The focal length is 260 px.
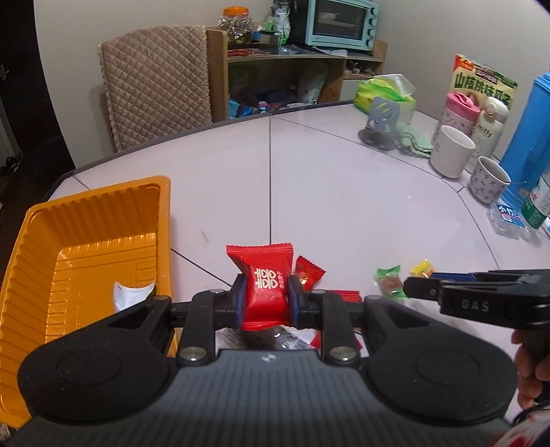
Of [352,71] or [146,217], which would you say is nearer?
[146,217]

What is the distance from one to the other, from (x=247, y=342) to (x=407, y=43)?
4.653 ft

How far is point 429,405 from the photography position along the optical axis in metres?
0.034

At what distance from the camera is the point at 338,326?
7.4cm

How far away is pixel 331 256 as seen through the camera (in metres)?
0.298

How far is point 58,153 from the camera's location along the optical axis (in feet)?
5.777

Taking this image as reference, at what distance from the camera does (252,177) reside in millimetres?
392

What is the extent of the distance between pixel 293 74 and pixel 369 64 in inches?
17.61

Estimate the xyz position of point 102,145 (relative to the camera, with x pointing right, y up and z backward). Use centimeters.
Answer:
(-87.3, 37.8, -111.0)

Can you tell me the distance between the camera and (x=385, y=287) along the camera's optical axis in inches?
10.17

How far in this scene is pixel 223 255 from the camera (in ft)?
0.960

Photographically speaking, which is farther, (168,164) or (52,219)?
(168,164)

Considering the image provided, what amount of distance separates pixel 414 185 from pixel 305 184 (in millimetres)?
208

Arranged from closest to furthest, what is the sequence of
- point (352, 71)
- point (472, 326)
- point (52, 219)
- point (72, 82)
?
point (472, 326), point (52, 219), point (72, 82), point (352, 71)

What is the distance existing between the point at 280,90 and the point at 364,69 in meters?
0.492

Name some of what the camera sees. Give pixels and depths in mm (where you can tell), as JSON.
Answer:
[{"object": "padded chair", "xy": [155, 79], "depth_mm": 835}, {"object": "blue jug", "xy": [529, 138]}, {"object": "orange tray", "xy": [86, 220], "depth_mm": 266}, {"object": "red snack packet", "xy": [266, 275], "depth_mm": 153}, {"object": "white wrapper", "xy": [132, 294], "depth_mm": 235}]

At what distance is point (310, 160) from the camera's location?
1.423 feet

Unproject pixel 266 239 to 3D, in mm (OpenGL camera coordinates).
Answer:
(-2, -27, -311)
